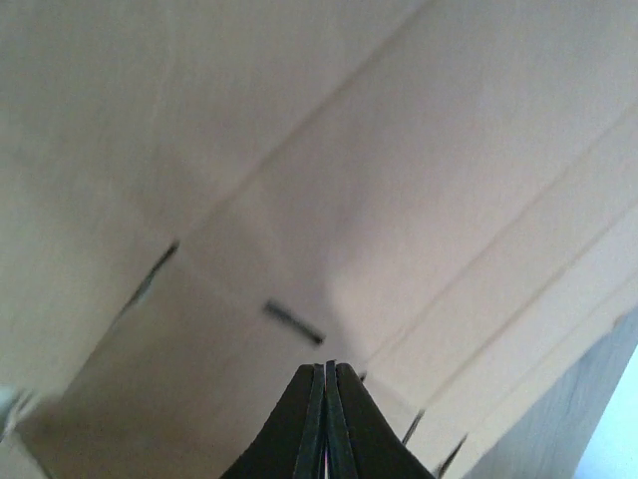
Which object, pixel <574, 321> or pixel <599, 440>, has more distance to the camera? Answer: pixel <599, 440>
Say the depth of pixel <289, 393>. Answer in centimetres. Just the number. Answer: 7.4
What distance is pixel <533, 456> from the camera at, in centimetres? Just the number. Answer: 38.3
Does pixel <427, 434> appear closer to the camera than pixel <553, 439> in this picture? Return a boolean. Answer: True
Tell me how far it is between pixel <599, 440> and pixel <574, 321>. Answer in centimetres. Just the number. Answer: 43.8
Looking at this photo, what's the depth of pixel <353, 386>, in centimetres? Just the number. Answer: 7.6
